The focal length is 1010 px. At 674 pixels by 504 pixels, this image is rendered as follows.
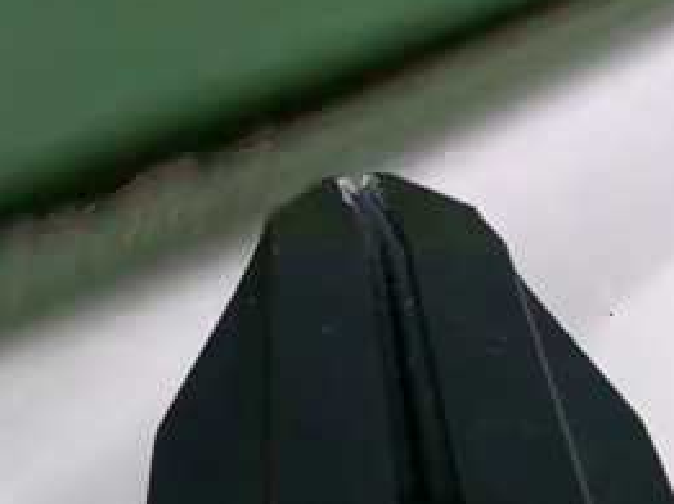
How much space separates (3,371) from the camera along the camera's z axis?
16.0 centimetres

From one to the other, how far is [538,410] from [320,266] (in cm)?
1.8

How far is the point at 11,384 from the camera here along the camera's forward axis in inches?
6.30

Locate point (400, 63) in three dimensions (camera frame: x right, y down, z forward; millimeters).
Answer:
(10, -30, 156)

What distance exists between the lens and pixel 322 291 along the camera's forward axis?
0.07 m

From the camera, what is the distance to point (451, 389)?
67mm

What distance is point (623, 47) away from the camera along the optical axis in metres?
0.22

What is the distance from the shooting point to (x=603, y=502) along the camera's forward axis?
0.06 metres

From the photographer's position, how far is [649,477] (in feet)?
0.22

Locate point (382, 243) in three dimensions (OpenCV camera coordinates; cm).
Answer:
(0.3, -0.1, 7.7)

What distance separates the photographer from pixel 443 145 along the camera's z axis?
0.20 meters

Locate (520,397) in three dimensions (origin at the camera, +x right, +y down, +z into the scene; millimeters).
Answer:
(12, 9, 68)

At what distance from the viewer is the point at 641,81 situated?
0.733 feet
